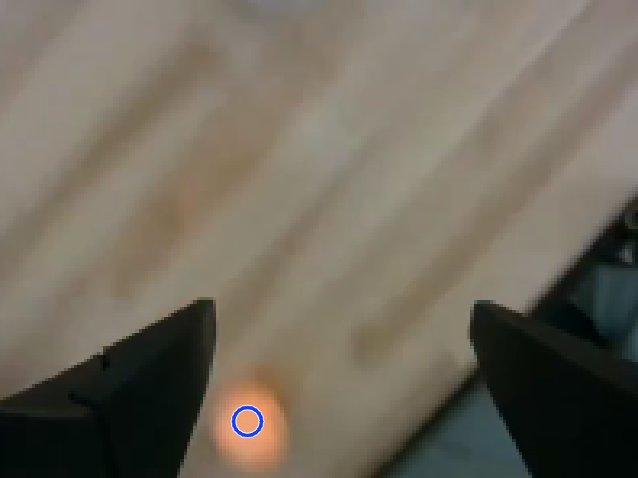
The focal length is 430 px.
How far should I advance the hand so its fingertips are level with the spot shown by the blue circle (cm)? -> Roughly 13.9 cm
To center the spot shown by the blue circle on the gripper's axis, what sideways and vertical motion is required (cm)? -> Left by 5.1 cm / down by 16.1 cm
